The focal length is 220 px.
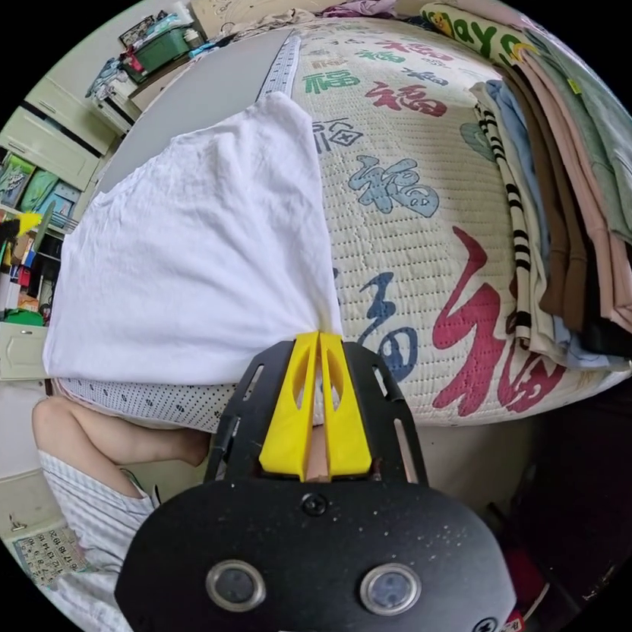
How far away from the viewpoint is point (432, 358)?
0.581ft

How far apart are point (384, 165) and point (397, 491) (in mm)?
288

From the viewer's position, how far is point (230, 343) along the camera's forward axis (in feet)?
0.65

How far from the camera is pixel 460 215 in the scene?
197 millimetres

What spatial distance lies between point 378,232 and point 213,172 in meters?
0.22

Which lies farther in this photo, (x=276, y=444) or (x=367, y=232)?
(x=367, y=232)

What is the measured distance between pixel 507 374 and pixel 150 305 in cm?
39.1

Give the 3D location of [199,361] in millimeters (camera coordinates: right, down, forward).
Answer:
(-117, 43, 195)

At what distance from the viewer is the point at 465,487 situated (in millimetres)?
614

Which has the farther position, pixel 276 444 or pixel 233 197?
pixel 233 197

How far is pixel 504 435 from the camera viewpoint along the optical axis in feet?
2.03

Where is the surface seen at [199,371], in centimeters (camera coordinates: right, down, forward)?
(-11.7, 5.2, 19.3)

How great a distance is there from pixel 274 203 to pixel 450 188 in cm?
20.7

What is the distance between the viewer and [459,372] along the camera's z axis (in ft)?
0.57

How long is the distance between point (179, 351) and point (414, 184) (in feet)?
1.02

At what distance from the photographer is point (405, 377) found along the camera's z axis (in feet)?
0.59

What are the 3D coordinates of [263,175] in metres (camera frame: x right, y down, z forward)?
(-0.064, -0.172, 0.233)

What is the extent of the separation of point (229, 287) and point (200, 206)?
0.389 ft

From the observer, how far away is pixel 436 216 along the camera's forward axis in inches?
7.75

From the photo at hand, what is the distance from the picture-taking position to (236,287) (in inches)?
7.89
